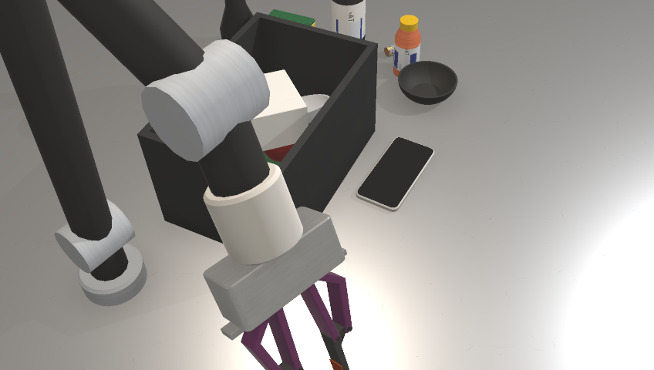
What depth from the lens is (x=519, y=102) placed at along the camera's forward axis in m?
1.126

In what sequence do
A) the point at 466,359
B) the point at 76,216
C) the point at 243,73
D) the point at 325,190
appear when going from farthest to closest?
1. the point at 325,190
2. the point at 466,359
3. the point at 76,216
4. the point at 243,73

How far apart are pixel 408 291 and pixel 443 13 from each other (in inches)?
25.67

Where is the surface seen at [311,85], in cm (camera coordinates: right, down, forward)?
(-2.4, -15.8, 106.8)

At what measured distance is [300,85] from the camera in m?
1.080

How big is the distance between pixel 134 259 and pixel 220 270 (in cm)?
38.2

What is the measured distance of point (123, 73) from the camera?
1213 mm

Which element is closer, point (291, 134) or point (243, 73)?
point (243, 73)

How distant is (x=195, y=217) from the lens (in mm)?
927

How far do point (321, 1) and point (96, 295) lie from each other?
2.505 feet

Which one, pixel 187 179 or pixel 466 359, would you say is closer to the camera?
pixel 466 359

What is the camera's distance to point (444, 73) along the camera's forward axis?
3.773 feet

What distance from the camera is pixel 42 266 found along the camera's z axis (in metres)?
0.925

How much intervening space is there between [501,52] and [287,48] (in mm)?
421

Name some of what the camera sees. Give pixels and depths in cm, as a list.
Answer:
- bowl [427, 82]: 116.2 cm

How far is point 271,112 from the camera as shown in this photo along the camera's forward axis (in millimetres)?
887

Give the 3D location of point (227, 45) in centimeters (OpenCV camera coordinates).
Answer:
(-7.3, -10.2, 49.4)

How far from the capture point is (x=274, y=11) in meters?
1.276
